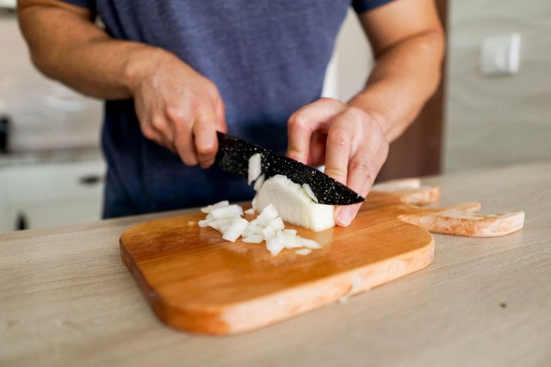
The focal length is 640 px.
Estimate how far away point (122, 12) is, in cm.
89.1
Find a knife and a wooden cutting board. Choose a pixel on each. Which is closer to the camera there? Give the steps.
Knife: pixel (282, 166), depth ~ 72.5 cm
Wooden cutting board: pixel (288, 276), depth ~ 57.2 cm
Compare the depths: 57.2 < 72.5
Answer: wooden cutting board
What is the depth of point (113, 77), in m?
0.820
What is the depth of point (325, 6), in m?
0.941
